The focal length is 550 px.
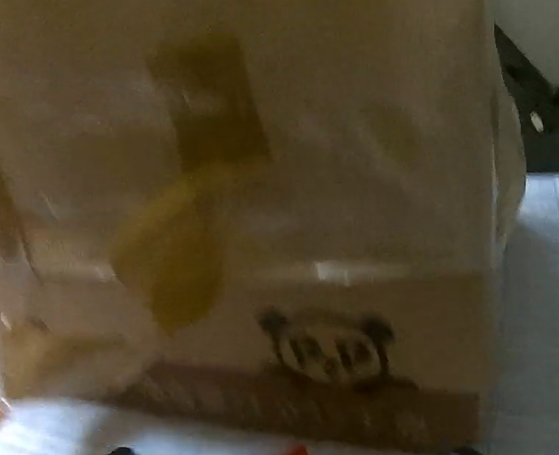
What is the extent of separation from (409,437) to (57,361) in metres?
0.13

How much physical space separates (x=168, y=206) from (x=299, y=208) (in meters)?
0.04

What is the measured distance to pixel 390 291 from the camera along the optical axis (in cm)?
15.5

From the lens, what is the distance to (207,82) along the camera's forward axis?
0.14 m

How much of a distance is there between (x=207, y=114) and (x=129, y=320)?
78 mm

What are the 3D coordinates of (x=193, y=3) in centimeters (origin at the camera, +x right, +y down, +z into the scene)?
(-2.2, -5.7, 13.1)

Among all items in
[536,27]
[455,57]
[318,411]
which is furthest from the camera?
[536,27]

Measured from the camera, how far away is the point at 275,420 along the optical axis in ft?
0.69

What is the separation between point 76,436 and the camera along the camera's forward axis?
9.54 inches

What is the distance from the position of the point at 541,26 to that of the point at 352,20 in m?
1.23

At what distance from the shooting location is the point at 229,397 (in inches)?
8.39

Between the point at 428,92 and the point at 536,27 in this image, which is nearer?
the point at 428,92

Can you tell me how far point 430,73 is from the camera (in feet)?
0.40

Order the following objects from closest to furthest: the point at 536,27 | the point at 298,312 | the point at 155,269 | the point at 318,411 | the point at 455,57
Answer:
the point at 455,57
the point at 155,269
the point at 298,312
the point at 318,411
the point at 536,27

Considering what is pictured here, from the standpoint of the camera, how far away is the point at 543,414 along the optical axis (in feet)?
0.64

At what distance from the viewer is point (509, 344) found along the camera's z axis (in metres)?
0.24

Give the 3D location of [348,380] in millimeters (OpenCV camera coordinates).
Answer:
(23, 52, 182)

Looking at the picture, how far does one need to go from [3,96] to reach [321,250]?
0.394 feet

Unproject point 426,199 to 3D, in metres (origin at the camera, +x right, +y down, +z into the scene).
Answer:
(0.037, -0.008, 0.137)

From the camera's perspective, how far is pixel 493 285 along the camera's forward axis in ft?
0.48

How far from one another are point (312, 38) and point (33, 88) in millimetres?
94

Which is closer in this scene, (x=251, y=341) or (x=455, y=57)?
(x=455, y=57)

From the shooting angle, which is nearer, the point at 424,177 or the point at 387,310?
the point at 424,177
